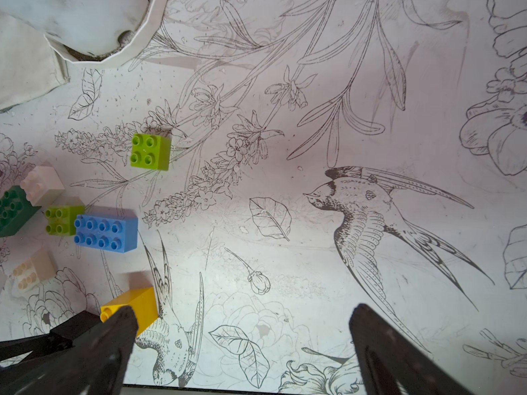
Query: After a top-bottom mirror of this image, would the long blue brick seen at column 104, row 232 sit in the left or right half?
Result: left
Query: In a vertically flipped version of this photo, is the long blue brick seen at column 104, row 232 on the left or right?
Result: left
